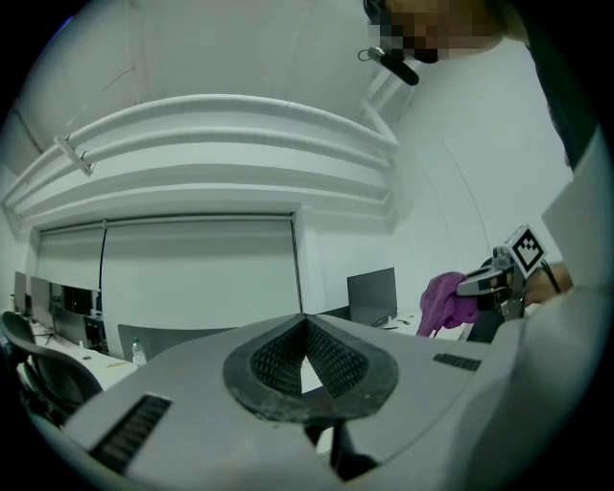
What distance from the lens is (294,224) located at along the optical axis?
1252 millimetres

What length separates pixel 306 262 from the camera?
3.331 ft

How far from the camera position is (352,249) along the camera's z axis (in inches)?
46.87

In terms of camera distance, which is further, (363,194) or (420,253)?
(363,194)

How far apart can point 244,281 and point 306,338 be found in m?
1.037

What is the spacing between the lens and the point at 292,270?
1.152 metres

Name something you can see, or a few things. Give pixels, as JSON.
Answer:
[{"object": "cloth", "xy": [444, 299]}]

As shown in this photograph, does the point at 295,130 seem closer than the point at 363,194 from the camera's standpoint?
Yes

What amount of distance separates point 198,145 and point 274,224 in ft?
2.931

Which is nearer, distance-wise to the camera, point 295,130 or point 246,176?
point 246,176

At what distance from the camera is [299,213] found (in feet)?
3.739

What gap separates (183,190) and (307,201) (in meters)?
0.931

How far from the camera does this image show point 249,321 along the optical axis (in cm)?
93.7

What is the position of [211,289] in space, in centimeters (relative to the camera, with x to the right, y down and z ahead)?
(-67.9, 32.8, 90.5)

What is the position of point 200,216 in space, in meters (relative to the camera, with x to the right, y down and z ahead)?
(-0.821, -0.215, 0.974)

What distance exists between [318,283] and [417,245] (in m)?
1.075

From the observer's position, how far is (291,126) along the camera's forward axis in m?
1.189

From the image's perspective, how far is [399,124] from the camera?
1.251 metres
